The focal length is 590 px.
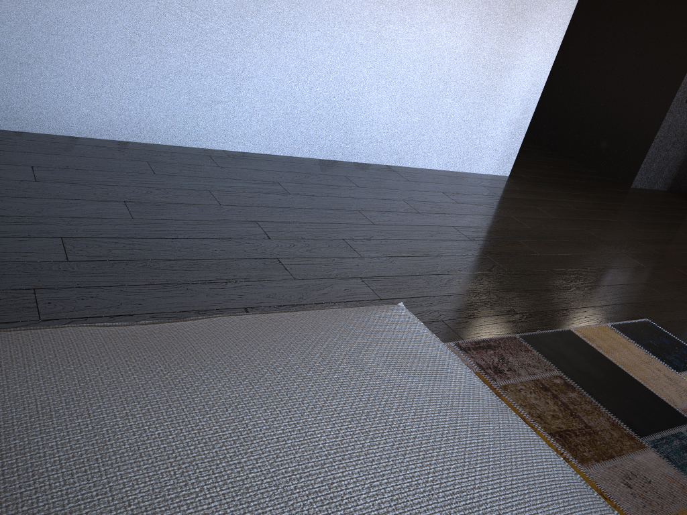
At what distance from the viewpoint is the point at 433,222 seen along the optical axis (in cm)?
290

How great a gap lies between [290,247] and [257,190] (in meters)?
0.56

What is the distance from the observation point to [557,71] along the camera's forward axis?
566cm

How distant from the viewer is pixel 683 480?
1556 mm

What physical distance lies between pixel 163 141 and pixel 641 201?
3.66 metres

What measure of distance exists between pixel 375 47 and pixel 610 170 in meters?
2.97

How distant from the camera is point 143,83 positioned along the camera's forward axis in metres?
2.73

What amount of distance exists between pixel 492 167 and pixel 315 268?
2389 millimetres

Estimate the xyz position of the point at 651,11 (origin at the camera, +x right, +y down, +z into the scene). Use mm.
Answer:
(2528, -2053, 4890)

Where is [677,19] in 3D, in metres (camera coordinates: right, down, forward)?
(2.65, -1.92, 4.71)

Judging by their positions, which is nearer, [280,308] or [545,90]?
[280,308]

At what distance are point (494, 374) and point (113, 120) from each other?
6.71 ft

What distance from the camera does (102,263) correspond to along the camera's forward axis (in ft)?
5.87

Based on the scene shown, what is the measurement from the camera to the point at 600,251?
3203mm

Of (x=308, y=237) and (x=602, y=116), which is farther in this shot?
(x=602, y=116)

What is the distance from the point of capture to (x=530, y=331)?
2.12 metres

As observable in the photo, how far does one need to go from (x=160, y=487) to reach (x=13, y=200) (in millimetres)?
1701

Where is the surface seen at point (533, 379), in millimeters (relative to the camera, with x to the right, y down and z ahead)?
(580, 361, 1814)

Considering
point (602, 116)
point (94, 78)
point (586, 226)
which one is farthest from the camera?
point (602, 116)

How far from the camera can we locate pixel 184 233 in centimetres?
211

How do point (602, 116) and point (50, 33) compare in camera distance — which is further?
point (602, 116)

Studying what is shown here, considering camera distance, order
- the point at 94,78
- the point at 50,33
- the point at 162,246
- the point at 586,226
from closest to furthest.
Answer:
1. the point at 162,246
2. the point at 50,33
3. the point at 94,78
4. the point at 586,226

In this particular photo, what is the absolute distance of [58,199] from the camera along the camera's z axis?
2.09 m
